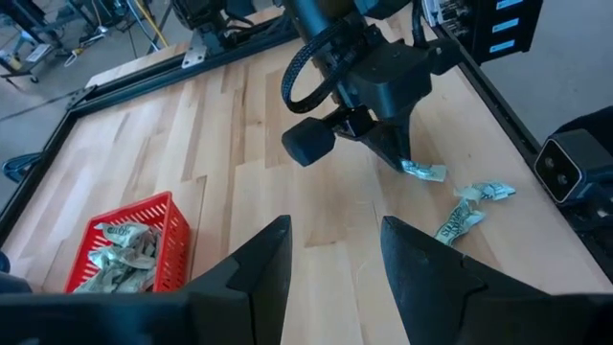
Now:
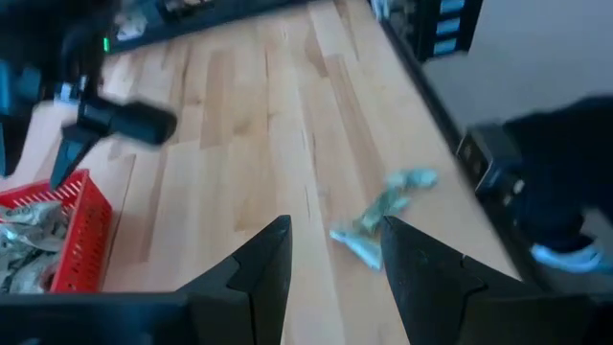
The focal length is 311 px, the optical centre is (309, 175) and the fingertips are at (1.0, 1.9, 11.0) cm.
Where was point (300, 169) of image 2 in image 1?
[365, 185]
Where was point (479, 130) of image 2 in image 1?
[563, 139]
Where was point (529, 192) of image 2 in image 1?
out of view
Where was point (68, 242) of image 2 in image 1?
[160, 260]
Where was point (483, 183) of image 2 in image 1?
[570, 196]
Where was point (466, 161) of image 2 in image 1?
[547, 173]
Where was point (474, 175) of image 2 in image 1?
[557, 188]
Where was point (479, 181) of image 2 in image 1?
[565, 194]
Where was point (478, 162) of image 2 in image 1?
[561, 174]
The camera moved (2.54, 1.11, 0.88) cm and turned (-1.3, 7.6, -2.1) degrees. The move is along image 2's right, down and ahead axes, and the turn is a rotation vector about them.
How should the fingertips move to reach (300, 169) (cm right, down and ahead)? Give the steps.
In image 1: (365, 185)
Lens distortion: small
Corrected for the turn = (365, 185) rotated by (1.3, -7.6, 2.1) degrees = (323, 179)
Shift in x = 323 - 300 = 23 px
Pixels from centre = 323 - 309 = 14 px
Depth = (focal length * move right - pixels from centre * move ahead) / shift = (311 * 2.54 - 14 * 0.88) / 23 = (789.94 - 12.32) / 23 = 777.62 / 23 = 33.8 cm
Right of the camera = (x - centre x) * depth / focal length = (300 - 309) * 33.8 / 311 = -1.0 cm
Down from the camera = (y - centre y) * depth / focal length = (169 - 175) * 33.8 / 311 = -0.7 cm
Offset = (right, down, depth) - fingertips = (-1.0, -0.7, 33.8) - (1.0, 1.9, 11.0) = (-2.0, -2.6, 22.8) cm
If I closed now, would that point be between the fingertips? no
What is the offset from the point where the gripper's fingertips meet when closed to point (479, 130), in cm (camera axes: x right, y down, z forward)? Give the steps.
In image 1: (563, 139)
Lens distortion: small, but the shift is too small to rely on once the turn is undone
Estimated depth: about 25.6 cm
Right of the camera = (x - centre x) * depth / focal length = (479 - 309) * 25.6 / 311 = 14.0 cm
Down from the camera = (y - centre y) * depth / focal length = (130 - 175) * 25.6 / 311 = -3.7 cm
Offset = (right, down, depth) - fingertips = (14.0, -3.7, 25.6) - (1.0, 1.9, 11.0) = (13.0, -5.6, 14.6) cm
If I closed now, would that point be between the fingertips? no
